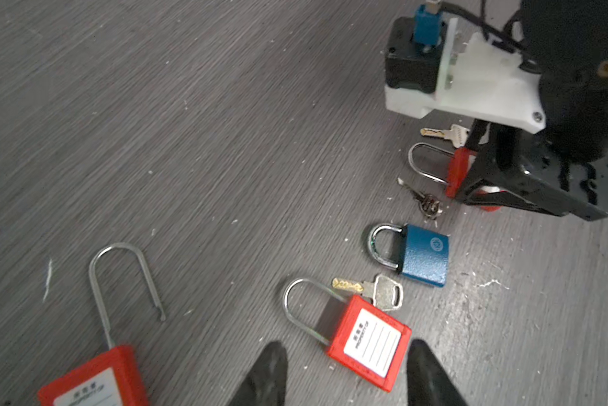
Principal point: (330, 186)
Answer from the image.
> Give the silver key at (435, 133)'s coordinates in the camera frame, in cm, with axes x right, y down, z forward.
8.6, -3.9, 30.1
